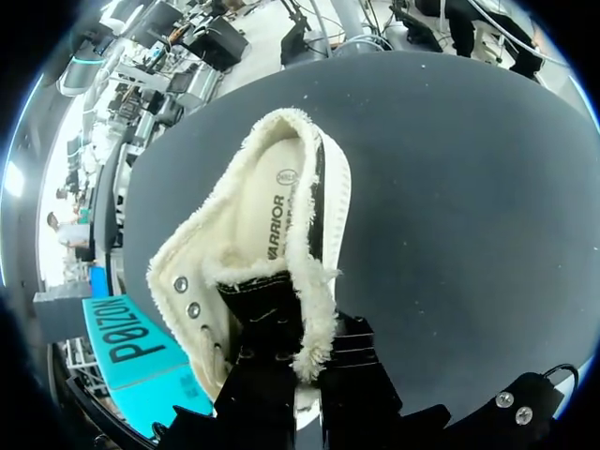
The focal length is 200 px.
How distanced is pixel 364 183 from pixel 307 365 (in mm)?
124

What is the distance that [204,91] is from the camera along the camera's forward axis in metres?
1.287

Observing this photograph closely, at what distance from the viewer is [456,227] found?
4.37 inches

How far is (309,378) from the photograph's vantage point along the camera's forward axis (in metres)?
0.061

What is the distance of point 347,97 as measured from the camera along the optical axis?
5.84 inches

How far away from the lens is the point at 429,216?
12.0 centimetres

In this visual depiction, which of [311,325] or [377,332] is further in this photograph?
[377,332]

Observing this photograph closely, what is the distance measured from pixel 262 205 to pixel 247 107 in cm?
15.6

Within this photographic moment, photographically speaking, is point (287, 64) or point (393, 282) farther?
point (287, 64)

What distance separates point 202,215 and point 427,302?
15.6cm

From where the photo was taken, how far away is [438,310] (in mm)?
112

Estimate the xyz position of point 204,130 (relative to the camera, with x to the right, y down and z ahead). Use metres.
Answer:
(-0.144, -0.142, 0.229)

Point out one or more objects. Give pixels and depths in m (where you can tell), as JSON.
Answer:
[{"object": "pale insole", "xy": [272, 202], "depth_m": 0.125}, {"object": "black tongue", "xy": [267, 313]}]

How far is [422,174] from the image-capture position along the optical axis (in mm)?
123

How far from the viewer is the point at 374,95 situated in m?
0.138

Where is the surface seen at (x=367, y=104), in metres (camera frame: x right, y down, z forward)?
(0.053, -0.109, 0.141)

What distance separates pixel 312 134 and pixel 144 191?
0.403 metres

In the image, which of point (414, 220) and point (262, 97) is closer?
point (414, 220)
